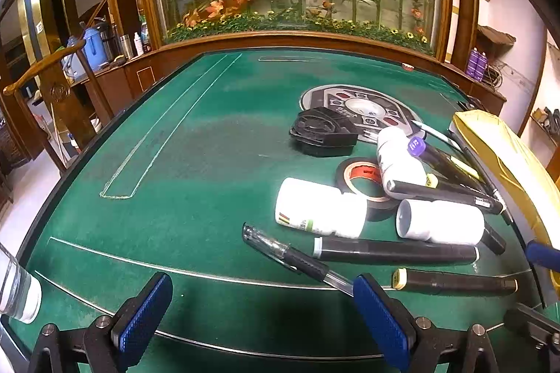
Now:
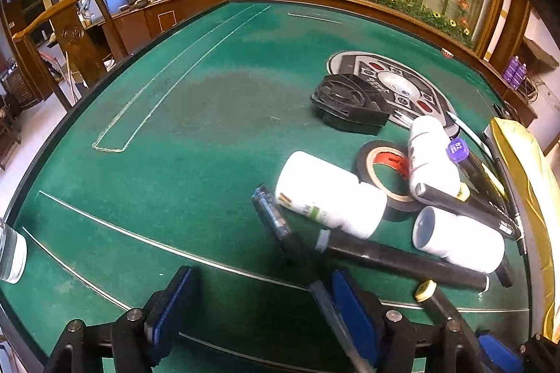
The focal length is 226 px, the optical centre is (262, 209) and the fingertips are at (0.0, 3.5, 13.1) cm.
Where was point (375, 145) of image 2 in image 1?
[350, 162]
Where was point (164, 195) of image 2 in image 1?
[180, 229]
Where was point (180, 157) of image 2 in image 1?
[188, 196]
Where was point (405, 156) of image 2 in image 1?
[376, 166]
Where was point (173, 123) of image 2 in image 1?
[175, 168]
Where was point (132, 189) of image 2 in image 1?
[147, 228]
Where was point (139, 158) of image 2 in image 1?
[150, 200]
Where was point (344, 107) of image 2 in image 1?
[318, 136]
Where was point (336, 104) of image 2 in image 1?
[311, 134]
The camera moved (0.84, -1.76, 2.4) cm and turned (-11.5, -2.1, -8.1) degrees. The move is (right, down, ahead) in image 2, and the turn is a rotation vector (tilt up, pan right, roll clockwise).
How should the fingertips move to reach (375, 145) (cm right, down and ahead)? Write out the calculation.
Same point in image 1: (350, 162)
Lens distortion: too large to triangulate
Estimated depth: about 14.4 cm
Right of the camera: about 8.2 cm
Down from the camera: about -4.6 cm
From the fingertips = (right, down, depth) - fingertips = (8.2, -4.6, 14.4) - (0.0, 3.5, 13.1) = (8.2, -8.1, 1.3) cm
Between the fingers? no
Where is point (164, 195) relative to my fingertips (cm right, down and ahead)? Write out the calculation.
Same point in image 1: (180, 229)
Lens distortion: small
Corrected for the turn = (180, 229) rotated by (11.5, 2.1, 8.1) degrees = (190, 172)
Shift in x = 190 - 164 = 26 px
Pixels from centre = 190 - 262 = -72 px
Depth = (focal length * move right - pixels from centre * move ahead) / shift = (226 * 0.84 - (-72) * 2.4) / 26 = (189.84 - (-172.8)) / 26 = 362.64 / 26 = 13.9 cm
Right of the camera: about -6.5 cm
Down from the camera: about -0.9 cm
From the fingertips = (right, down, depth) - fingertips = (-6.5, -0.9, 13.9) - (0.0, 3.5, 13.1) = (-6.5, -4.4, 0.8) cm
Between the fingers? no
